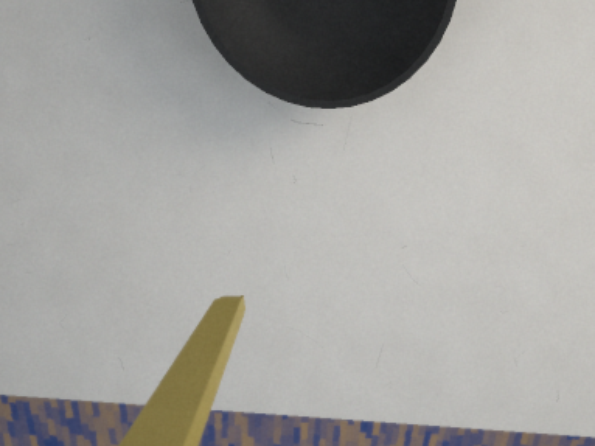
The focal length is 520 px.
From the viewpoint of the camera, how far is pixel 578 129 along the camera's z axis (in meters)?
0.208

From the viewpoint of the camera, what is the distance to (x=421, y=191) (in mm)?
229

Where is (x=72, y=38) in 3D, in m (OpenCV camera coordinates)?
(-0.088, -0.074, 0.222)

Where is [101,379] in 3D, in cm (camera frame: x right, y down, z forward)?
(-10.1, 8.3, 29.5)

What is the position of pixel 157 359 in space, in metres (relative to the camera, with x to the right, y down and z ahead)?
(-0.071, 0.071, 0.285)

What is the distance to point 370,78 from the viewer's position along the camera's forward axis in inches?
7.68

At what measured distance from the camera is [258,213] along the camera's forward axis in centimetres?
24.3

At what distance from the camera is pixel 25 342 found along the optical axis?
0.290m

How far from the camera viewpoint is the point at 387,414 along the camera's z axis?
0.284 meters

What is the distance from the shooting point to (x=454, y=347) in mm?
261

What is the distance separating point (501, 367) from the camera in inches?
10.34

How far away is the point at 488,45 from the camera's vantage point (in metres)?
0.200
